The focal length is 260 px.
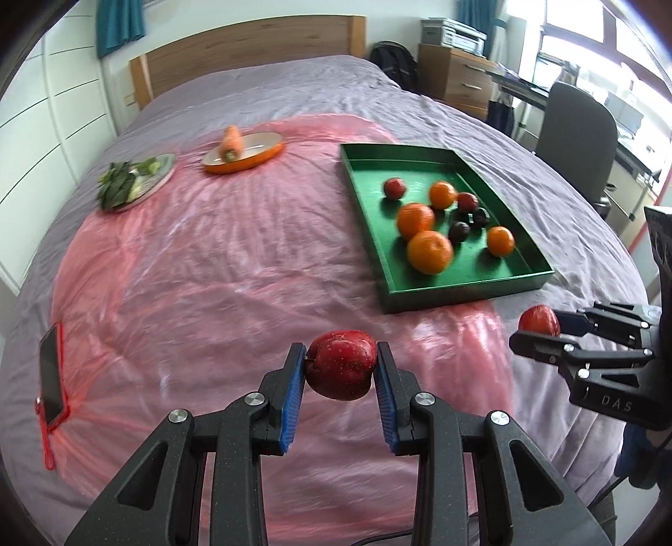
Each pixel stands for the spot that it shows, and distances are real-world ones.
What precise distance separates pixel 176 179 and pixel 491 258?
554 millimetres

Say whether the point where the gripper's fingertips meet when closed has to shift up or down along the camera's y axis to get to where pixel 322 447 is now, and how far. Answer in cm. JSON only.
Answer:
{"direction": "down", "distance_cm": 8.3}

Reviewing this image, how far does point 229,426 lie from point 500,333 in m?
0.214

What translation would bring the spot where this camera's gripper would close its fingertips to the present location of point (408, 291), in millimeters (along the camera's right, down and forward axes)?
(60, -28, 79)

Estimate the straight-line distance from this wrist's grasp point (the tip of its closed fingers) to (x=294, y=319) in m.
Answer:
0.101

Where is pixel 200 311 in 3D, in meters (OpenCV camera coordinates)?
(-0.134, 0.027, 0.227)

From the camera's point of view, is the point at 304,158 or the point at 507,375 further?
the point at 304,158

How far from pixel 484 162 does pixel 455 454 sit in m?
0.566

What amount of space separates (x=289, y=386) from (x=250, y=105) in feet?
3.131

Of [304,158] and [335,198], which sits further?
[304,158]

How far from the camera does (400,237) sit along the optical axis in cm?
29.1

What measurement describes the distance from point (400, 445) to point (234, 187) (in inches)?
15.84

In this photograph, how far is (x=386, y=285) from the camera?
0.712ft

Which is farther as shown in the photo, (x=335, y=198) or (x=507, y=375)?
(x=335, y=198)

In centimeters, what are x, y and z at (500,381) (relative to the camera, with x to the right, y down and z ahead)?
(13.1, 7.8, 16.6)

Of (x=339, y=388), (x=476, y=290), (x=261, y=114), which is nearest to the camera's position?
(x=339, y=388)

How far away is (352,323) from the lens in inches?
8.75

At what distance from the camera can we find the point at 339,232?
0.955 ft

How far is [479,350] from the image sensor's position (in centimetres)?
18.1

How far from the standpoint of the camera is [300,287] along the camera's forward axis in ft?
0.803

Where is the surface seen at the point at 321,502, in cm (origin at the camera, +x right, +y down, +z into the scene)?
(-1.1, 15.2, 13.1)

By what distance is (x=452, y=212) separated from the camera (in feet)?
1.071

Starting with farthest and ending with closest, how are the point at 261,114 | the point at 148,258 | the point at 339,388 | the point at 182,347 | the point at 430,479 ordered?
the point at 261,114, the point at 148,258, the point at 182,347, the point at 339,388, the point at 430,479

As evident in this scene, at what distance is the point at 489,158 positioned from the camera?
462mm

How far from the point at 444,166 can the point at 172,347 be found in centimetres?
49.8

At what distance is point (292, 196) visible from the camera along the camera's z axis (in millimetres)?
332

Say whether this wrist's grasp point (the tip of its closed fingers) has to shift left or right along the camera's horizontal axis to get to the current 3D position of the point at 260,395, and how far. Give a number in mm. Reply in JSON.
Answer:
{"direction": "left", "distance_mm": 26}
